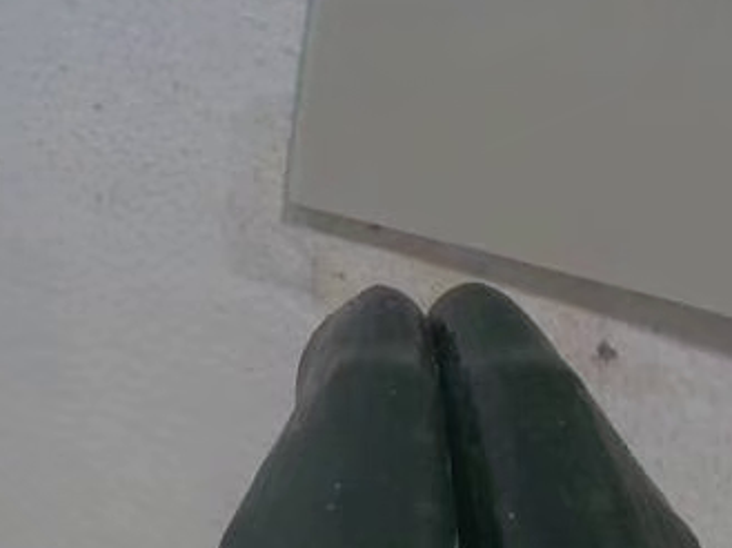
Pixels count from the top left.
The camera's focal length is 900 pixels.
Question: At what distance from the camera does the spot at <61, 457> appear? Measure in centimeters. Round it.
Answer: About 32 centimeters

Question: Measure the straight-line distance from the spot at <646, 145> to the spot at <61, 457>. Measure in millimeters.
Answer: About 231 millimeters

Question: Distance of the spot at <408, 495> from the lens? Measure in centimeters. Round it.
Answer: About 6 centimeters

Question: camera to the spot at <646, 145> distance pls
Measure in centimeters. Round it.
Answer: About 20 centimeters

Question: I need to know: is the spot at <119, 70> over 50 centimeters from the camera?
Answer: Nope

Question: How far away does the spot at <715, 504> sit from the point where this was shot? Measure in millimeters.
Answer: About 218 millimeters

